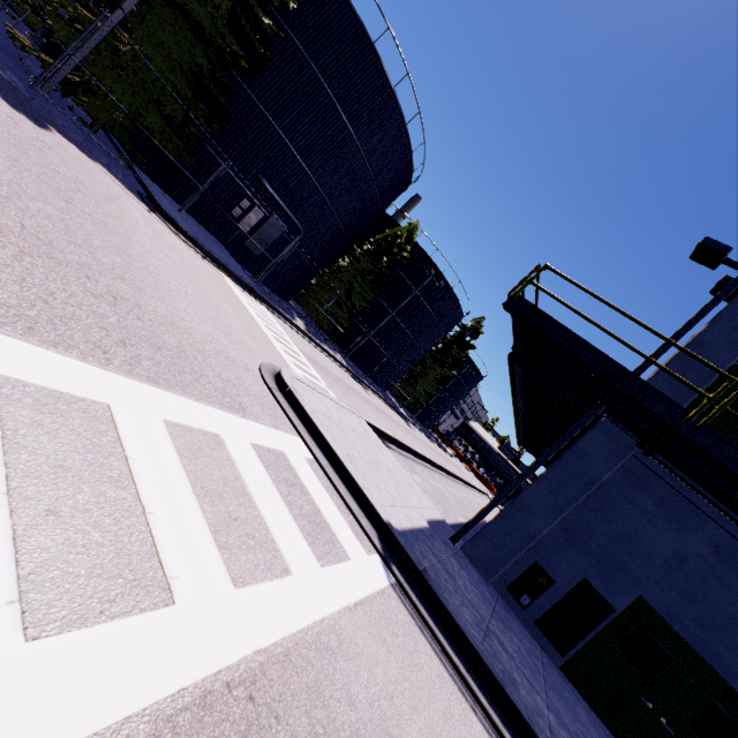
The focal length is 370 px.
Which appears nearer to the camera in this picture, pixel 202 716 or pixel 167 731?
pixel 167 731

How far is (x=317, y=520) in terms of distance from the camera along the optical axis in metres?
4.88

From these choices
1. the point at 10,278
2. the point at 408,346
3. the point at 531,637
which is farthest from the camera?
the point at 408,346

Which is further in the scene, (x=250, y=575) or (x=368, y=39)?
(x=368, y=39)

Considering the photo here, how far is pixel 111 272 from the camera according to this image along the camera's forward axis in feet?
18.4

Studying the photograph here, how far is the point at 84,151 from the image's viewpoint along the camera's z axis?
10.7 m

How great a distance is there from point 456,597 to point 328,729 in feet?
13.7

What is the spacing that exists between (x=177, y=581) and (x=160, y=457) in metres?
1.20

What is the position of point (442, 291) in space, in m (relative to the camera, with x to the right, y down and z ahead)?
(7.26, -7.71, 36.56)

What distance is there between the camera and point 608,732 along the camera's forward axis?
7.43 meters

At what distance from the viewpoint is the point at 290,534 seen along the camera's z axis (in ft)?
13.4

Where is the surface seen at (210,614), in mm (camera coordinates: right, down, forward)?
(-1089, 1684, 2535)

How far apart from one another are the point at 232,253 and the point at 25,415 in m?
19.2

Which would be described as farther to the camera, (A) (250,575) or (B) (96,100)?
(B) (96,100)

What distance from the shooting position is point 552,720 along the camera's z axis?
5461 mm

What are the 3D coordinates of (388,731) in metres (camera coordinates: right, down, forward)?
(0.16, 2.98, 3.03)

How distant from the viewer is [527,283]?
26.6 feet

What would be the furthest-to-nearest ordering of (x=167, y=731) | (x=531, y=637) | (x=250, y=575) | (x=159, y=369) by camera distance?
1. (x=531, y=637)
2. (x=159, y=369)
3. (x=250, y=575)
4. (x=167, y=731)

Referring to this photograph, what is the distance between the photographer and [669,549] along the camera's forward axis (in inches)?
318

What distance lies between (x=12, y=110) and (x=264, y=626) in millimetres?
11410

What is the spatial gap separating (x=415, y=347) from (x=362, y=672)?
36.5m

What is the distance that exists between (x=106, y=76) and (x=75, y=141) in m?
3.31

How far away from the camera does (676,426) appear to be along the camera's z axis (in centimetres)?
636
